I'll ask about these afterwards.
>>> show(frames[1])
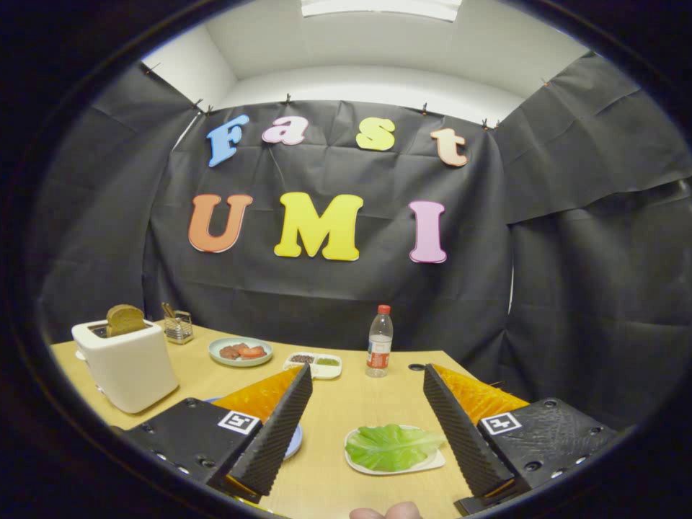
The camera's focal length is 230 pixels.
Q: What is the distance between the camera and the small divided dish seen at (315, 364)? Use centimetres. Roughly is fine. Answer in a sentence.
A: The small divided dish seen at (315, 364) has a depth from the camera of 61 cm.
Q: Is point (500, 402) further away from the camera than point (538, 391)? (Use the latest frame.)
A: nope
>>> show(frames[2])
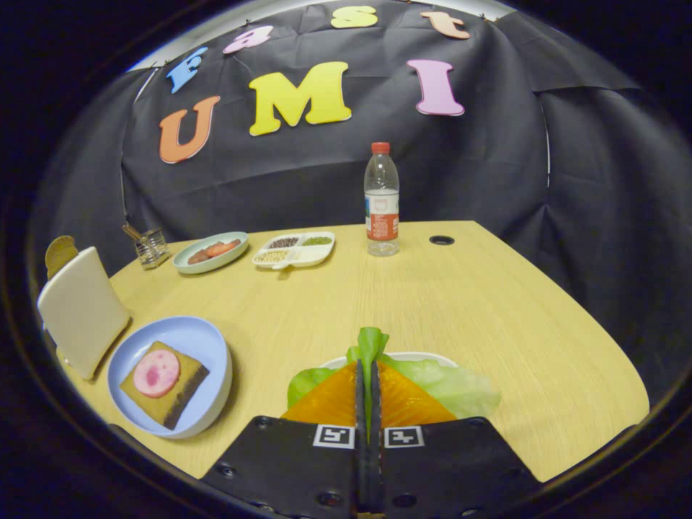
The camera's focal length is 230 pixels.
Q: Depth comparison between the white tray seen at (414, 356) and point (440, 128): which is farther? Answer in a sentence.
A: Between point (440, 128) and the white tray seen at (414, 356), the one that lies farther from the camera is point (440, 128).
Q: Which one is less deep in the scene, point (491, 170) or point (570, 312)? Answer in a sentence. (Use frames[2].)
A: For point (491, 170) versus point (570, 312), closer to the camera is point (570, 312).
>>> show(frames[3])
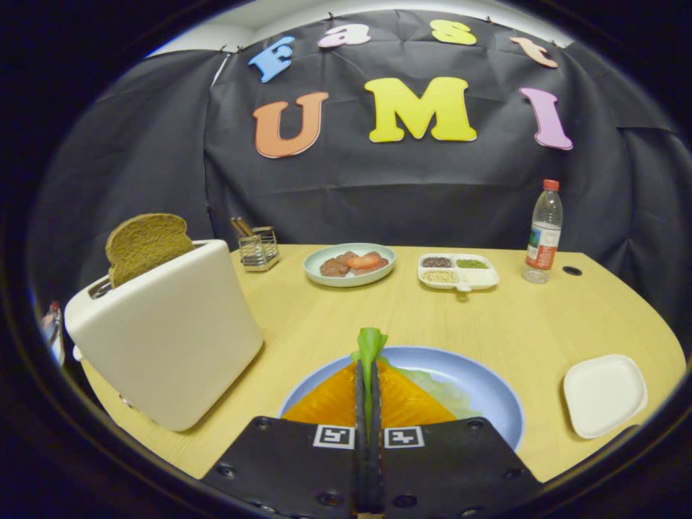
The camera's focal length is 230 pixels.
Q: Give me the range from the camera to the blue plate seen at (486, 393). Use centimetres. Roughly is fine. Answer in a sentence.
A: The camera is separated from the blue plate seen at (486, 393) by 15 cm.
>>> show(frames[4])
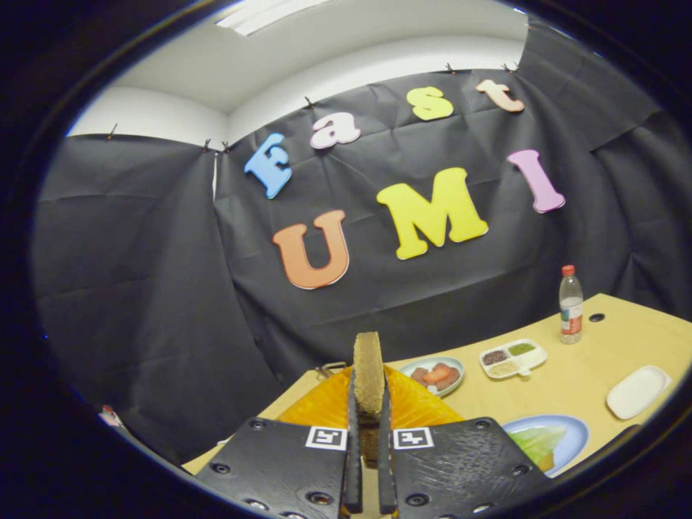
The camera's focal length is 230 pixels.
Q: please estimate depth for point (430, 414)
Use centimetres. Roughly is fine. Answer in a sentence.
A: Along the camera's viewing axis, point (430, 414) is 7 cm out.
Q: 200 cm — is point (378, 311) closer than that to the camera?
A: yep
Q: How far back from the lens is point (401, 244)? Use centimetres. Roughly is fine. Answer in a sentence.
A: Looking through the camera, point (401, 244) is about 83 cm away.
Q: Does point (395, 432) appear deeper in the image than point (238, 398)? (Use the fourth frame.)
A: nope
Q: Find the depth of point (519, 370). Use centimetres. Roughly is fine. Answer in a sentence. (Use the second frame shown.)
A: Along the camera's viewing axis, point (519, 370) is 16 cm out.
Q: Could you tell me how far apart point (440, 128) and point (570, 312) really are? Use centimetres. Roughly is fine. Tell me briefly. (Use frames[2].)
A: Straight-line distance, point (440, 128) to point (570, 312): 70 cm.
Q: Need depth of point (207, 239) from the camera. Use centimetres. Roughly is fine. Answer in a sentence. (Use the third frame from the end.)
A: In camera coordinates, point (207, 239) has a depth of 59 cm.
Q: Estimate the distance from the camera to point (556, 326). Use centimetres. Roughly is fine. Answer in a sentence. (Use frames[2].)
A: The estimated depth of point (556, 326) from the camera is 20 cm.
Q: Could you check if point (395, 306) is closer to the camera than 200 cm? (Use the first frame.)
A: yep
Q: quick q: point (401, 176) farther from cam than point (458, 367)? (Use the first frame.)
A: yep
